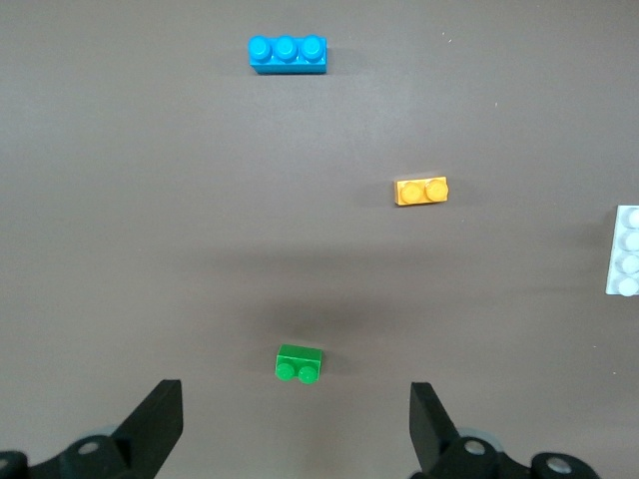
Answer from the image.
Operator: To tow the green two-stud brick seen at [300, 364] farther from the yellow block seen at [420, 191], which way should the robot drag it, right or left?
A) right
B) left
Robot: B
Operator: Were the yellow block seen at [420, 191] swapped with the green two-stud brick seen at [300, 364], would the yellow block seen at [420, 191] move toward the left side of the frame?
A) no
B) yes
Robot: B
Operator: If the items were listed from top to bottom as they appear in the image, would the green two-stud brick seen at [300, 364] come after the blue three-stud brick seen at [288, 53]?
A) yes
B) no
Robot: A
